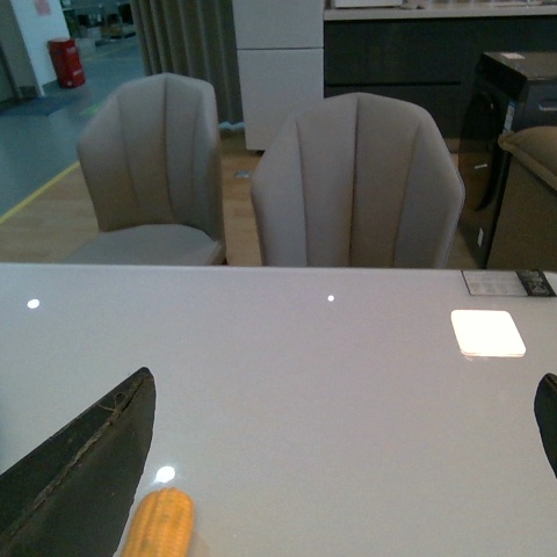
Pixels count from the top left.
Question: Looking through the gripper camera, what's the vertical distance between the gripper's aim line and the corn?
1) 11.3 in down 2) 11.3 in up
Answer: 1

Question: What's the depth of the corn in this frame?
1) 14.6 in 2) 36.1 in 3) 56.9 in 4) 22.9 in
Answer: 1

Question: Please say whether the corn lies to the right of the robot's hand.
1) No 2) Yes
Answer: 1

